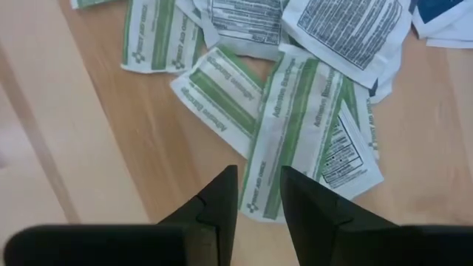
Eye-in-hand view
Work out how far the white packet near (x=163, y=41) is from the camera's viewpoint. A rough figure will do.
12 centimetres
Looking at the picture, what's the actual width of the green-striped packet near (x=217, y=89)? A rough figure will do.
4 centimetres
Estimate the real-world distance between the white packet near (x=163, y=41) and the green-striped packet near (x=217, y=89). A rough figure will do.
4 centimetres
